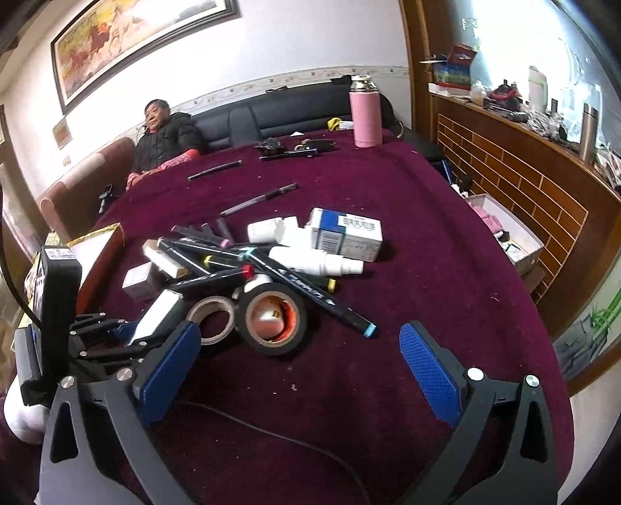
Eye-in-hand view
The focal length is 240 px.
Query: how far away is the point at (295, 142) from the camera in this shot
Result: Estimated at 61 cm.
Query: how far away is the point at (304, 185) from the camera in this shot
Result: Estimated at 42 cm.
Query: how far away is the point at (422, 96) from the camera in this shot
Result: Estimated at 115 cm.
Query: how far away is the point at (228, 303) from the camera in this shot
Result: Estimated at 23 cm.
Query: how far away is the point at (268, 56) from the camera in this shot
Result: Estimated at 122 cm.
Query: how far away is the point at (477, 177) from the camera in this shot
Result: Estimated at 76 cm.
